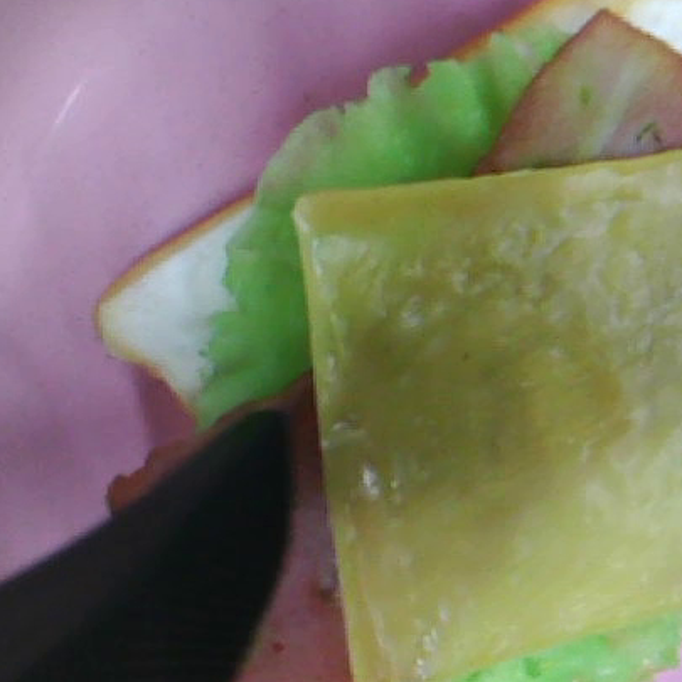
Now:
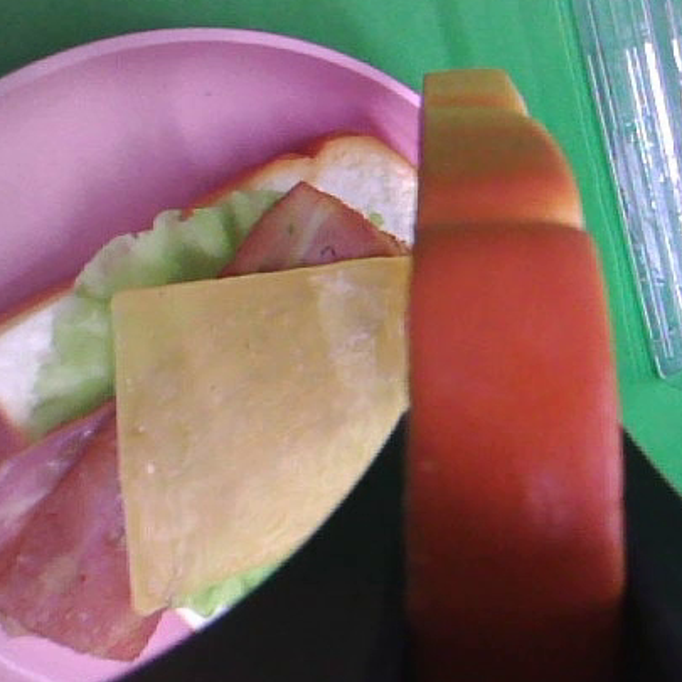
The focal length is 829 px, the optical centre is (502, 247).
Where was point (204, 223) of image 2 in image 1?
[448, 87]
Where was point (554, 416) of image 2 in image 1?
moved
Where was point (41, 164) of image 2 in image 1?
[218, 10]
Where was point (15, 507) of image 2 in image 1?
hidden
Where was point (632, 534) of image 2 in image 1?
on the gripper
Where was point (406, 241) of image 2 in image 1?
out of view
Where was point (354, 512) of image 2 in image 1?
on the gripper
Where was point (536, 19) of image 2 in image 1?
out of view
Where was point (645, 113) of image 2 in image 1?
out of view
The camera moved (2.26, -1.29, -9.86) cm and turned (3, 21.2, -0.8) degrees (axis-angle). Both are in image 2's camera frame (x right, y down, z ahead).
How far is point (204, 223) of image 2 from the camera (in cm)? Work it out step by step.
Same point in image 1: (448, 87)
Lens distortion: small
Corrected for the turn = (448, 87) rotated by (-3, -21.2, 0.8) degrees = (121, 115)
Disparity in y = 115 − 223 = -108 px
Pixels from centre = 115 − 247 = -132 px
Depth = (focal length × move down − pixels from centre × move ahead) ÷ disparity = (829 × (-1.29) − (-132) × (-9.86)) ÷ (-108) = (-1069.41 − 1301.52) ÷ (-108) = -2370.93 ÷ (-108) = 22.0 cm
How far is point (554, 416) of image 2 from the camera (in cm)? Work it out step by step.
Same point in image 1: it moved, so can't triangulate
Depth ≈ 6.9 cm
